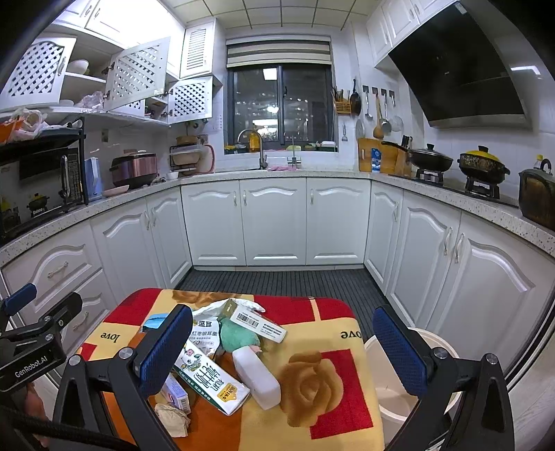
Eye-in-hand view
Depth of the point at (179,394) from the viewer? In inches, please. 8.2 in
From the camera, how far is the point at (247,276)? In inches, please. 62.5 in
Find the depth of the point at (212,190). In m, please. 1.425 m
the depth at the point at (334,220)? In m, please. 1.489 m
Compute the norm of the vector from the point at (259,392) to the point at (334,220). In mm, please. 1387 mm
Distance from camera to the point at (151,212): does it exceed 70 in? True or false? false
